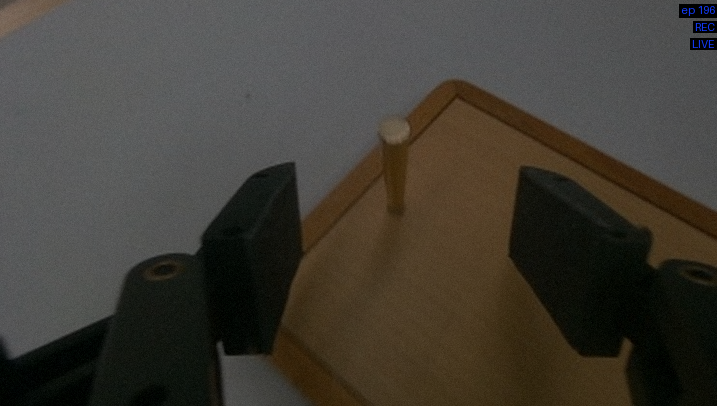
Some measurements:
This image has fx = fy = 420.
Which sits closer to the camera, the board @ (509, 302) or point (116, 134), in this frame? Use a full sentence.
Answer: Checking the board @ (509, 302) against point (116, 134), the one with less depth is the board @ (509, 302).
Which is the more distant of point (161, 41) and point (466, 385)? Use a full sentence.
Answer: Between point (161, 41) and point (466, 385), the object deeper in the scene is point (161, 41).
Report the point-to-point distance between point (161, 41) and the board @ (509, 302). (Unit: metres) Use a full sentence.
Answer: The board @ (509, 302) lies at a distance from point (161, 41) of about 0.204 metres.
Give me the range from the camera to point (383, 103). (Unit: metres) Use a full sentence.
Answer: The distance between the camera and point (383, 103) comes out to 0.188 metres.
